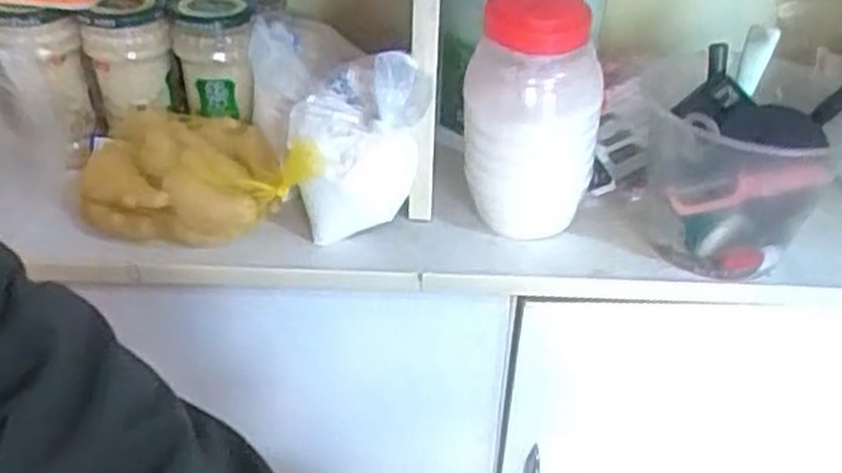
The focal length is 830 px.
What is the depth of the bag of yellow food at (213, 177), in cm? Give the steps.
Edges: (91, 151), (311, 178)
Real span ≈ 18.1 cm
Span in pixels = sqrt((311 - 91)^2 + (178 - 151)^2) = 222 px
Depth = focal length * real span / span in pixels = 830 * 18.1 / 222 = 67.7 cm
